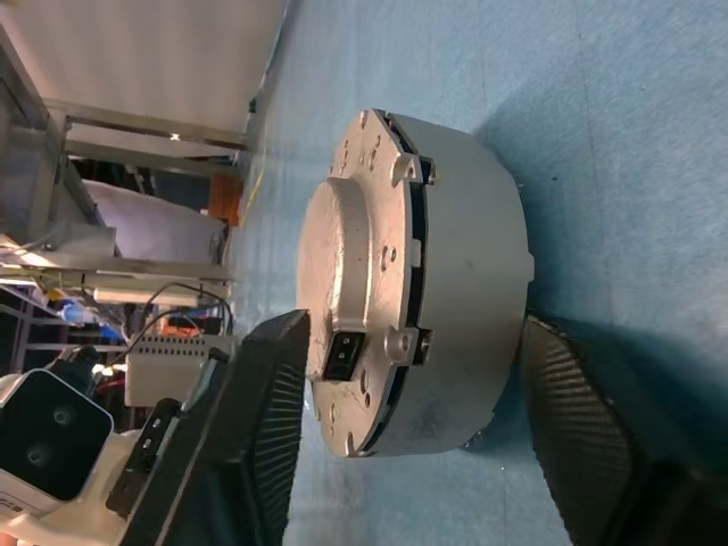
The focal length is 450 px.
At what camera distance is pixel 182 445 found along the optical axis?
62 mm

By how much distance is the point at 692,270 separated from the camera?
76 mm

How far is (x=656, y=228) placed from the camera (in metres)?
0.082

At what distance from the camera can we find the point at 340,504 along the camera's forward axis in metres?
0.226

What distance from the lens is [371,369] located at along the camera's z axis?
9.8cm

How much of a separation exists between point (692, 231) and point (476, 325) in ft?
0.134

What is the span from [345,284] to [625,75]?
0.237ft

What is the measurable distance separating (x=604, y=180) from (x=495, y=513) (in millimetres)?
84

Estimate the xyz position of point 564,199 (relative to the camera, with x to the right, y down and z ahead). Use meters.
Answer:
(0.046, -0.017, 0.101)

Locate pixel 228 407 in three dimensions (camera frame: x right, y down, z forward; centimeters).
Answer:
(-1.9, 2.0, 6.5)

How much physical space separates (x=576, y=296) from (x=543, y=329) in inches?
0.67

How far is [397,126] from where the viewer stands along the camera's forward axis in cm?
11.1

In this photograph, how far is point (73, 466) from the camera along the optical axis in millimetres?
183

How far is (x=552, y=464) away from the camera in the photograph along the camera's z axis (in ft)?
0.261

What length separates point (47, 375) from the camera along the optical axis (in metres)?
0.179

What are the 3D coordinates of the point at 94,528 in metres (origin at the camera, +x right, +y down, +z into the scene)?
(-0.110, 0.105, 0.184)

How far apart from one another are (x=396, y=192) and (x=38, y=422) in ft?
0.577

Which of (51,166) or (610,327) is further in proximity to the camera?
(51,166)

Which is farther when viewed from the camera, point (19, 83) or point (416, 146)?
point (19, 83)

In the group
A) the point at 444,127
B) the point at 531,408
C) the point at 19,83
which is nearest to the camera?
the point at 531,408

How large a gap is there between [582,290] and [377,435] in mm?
55

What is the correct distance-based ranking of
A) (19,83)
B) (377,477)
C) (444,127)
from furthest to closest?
(19,83) > (377,477) > (444,127)

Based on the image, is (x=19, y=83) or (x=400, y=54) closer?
(x=400, y=54)
